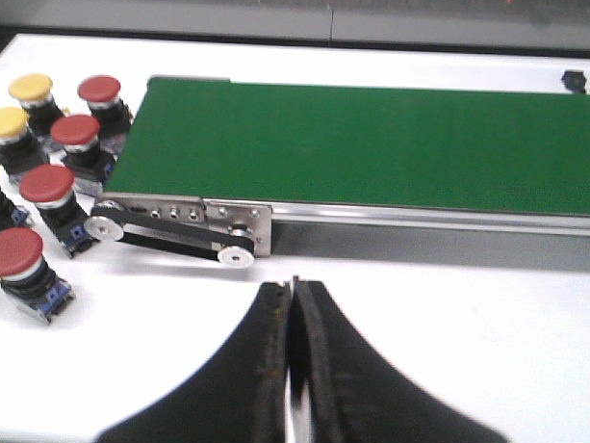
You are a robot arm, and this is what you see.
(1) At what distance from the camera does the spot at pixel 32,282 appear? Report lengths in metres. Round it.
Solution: 0.33 m
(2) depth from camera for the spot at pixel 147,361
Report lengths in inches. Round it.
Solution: 14 in
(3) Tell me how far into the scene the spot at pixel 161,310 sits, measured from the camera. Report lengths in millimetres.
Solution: 374 mm
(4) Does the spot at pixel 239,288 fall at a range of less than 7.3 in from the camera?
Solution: no
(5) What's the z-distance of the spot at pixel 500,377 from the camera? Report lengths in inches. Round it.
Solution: 14 in
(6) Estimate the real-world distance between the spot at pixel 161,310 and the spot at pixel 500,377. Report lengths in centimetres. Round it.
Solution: 26 cm
